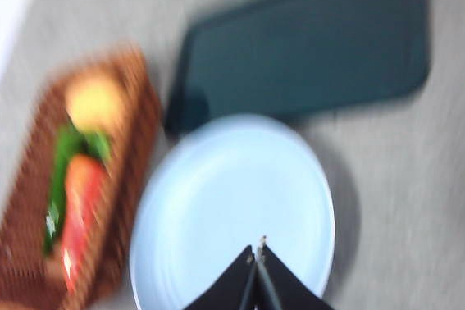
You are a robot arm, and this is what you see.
What's the distance between the gripper's fingertips and the blue plate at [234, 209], in centimeters? Format: JSON
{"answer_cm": 20.4}
